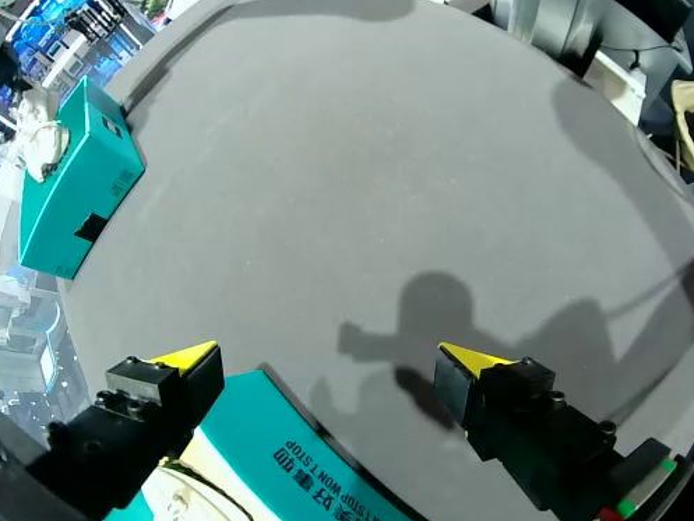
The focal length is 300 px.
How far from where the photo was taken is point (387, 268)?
0.299 metres

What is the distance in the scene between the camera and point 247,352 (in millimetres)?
309

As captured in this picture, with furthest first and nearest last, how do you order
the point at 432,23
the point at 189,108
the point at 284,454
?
the point at 189,108 → the point at 432,23 → the point at 284,454

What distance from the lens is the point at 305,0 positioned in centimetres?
45.0

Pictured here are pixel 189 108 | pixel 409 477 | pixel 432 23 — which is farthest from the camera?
pixel 189 108

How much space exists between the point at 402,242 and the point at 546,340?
0.620ft

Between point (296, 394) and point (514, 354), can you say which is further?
point (296, 394)

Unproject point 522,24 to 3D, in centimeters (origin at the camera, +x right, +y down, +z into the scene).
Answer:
(45.4, -58.7, 46.4)

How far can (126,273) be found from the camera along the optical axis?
1.232 ft

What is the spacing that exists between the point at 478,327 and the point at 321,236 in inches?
7.48

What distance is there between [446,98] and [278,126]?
23.0cm

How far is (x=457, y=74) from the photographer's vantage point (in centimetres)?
33.3

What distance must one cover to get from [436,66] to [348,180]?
0.225 metres

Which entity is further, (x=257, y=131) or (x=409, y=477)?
(x=257, y=131)

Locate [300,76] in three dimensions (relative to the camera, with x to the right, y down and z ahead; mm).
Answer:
(-70, -281, 386)

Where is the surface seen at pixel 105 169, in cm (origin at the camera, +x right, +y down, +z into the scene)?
(-39.7, -14.2, 34.8)

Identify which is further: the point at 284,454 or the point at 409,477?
the point at 409,477

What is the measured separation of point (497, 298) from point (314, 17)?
0.568 m

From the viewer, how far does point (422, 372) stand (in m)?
0.269

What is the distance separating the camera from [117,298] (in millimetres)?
370

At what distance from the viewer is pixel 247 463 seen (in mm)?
165

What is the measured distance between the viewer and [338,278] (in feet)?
1.008

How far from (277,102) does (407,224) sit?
266 mm
